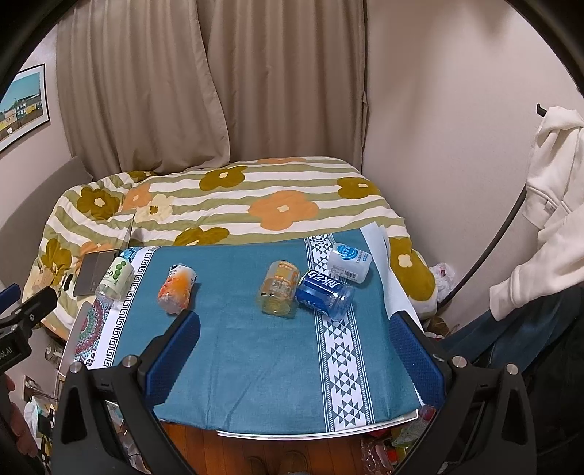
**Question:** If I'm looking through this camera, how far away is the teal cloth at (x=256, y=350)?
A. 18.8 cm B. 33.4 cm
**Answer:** B.

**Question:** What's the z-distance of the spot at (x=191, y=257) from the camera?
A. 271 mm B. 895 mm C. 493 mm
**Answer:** C.

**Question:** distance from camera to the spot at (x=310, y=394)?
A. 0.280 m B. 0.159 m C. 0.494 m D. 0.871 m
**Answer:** A.

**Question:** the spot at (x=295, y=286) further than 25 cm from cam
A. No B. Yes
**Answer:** B.

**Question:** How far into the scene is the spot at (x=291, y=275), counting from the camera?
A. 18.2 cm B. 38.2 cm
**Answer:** B.

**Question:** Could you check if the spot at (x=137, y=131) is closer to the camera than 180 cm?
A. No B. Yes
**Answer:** B.

